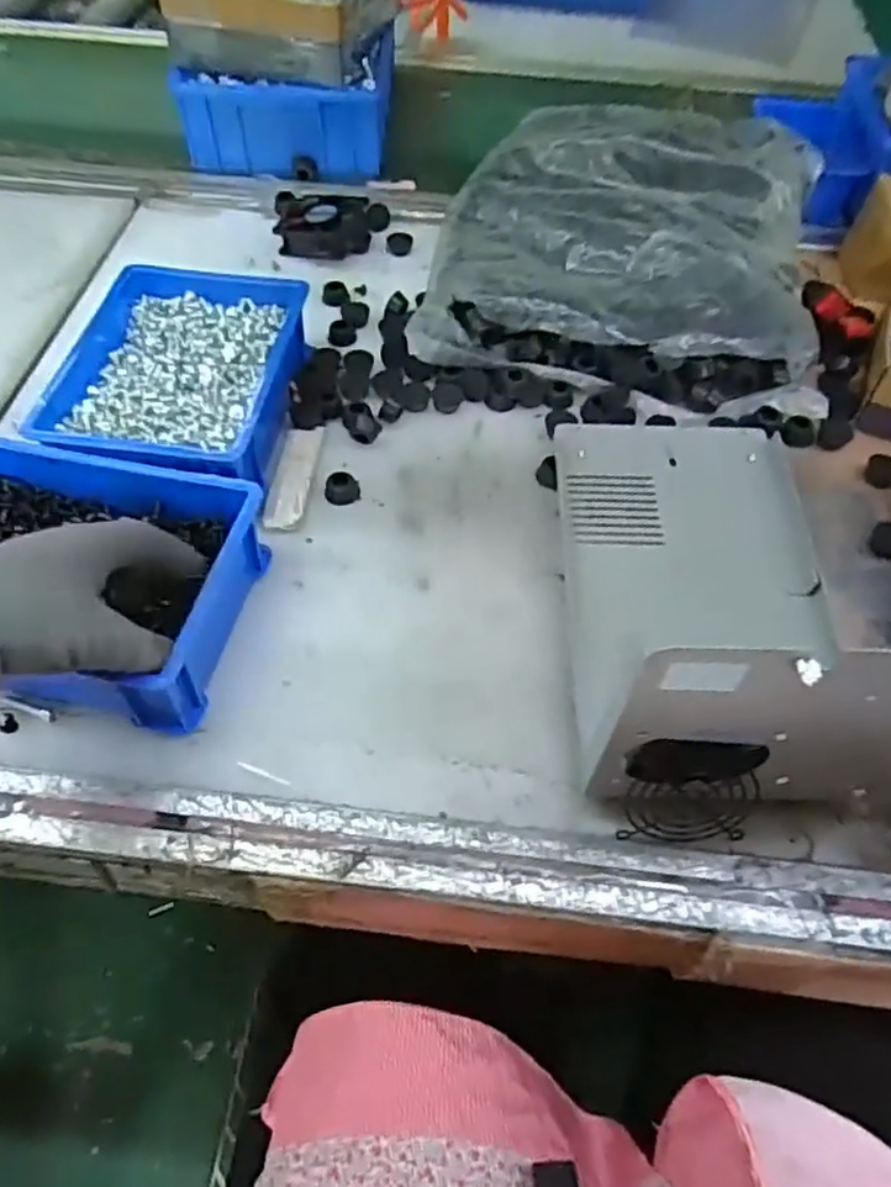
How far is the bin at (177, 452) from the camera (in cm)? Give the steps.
Edge pixels: (55, 376), (286, 420)
Actual span ≈ 17.1 cm
Apparent span = sqrt((286 - 55)^2 + (420 - 376)^2) = 235 px
Focal length ≈ 790 px
Depth = focal length * actual span / apparent span = 790 * 17.1 / 235 = 57.5 cm
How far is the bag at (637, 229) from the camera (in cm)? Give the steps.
Edge pixels: (410, 318), (817, 339)
Actual span ≈ 34.7 cm
Apparent span = sqrt((817 - 410)^2 + (339 - 318)^2) = 408 px
Depth = focal length * actual span / apparent span = 790 * 34.7 / 408 = 67.2 cm
